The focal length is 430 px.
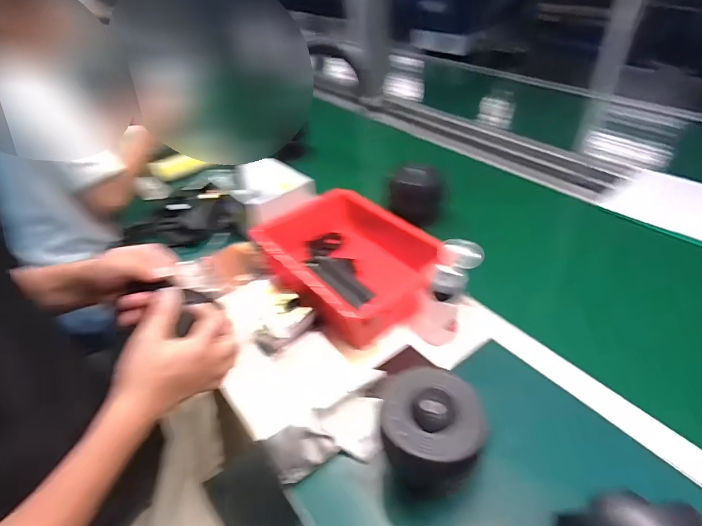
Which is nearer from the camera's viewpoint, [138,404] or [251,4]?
[138,404]

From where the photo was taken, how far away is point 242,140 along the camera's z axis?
1986mm

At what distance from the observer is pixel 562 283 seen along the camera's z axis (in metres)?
0.972

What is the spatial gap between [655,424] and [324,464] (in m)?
0.395

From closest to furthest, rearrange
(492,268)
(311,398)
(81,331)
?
(81,331), (311,398), (492,268)

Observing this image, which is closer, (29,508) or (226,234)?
(29,508)

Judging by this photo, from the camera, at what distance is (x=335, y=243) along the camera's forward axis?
806 millimetres

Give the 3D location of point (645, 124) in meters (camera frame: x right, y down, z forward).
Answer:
(0.850, -0.399, 1.230)

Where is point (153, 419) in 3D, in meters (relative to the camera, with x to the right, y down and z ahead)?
(-0.184, 0.146, 0.399)

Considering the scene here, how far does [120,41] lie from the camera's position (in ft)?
5.017

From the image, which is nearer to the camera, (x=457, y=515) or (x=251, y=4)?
(x=457, y=515)

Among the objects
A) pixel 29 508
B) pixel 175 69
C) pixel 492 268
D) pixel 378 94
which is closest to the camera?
pixel 29 508

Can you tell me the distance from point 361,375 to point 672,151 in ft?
4.043

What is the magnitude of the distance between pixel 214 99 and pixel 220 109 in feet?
0.156

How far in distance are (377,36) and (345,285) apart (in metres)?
1.001

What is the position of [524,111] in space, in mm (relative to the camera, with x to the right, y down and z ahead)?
(706, -617, 1730)

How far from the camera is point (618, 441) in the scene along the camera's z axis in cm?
49.4

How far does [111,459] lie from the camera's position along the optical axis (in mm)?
371

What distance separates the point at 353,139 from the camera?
149.5 centimetres

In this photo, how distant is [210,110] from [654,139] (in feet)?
5.445

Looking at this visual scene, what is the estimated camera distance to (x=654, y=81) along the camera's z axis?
4.767ft

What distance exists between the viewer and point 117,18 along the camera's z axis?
4.924ft

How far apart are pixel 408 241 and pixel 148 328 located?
0.441m
